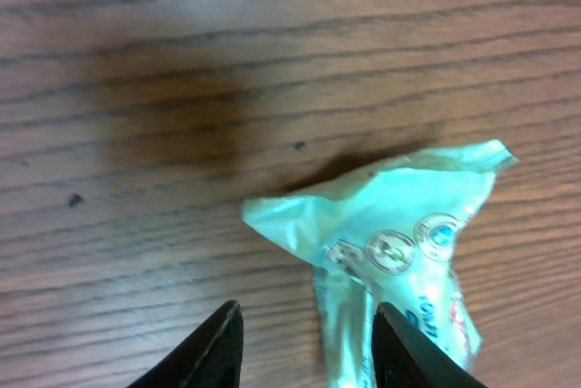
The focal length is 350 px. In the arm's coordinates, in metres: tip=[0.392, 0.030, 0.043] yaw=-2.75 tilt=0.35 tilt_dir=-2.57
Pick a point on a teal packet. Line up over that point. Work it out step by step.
Teal packet: pixel (374, 222)
Spot straight below the gripper: (261, 236)
Offset right in the image ~ 0.032 m
Offset up in the image ~ 0.015 m
Image right, in the arm's axes = (cos(yaw), sin(yaw)) = (cos(-2.75), sin(-2.75)) = (-0.924, -0.382)
Image up, in the arm's axes = (-sin(yaw), cos(yaw)) = (0.382, -0.924)
Move = offset right * image right + offset up * image up = 0.032 * (-0.924, -0.382) + 0.015 * (0.382, -0.924) = (-0.024, -0.026) m
Goal = tip + move = (0.392, 0.030) + (-0.024, -0.026) = (0.368, 0.004) m
Distance to move = sqrt((-0.024)**2 + (-0.026)**2) = 0.035 m
Lined up to begin with (within 0.02 m)? 0.035 >= 0.02, so no
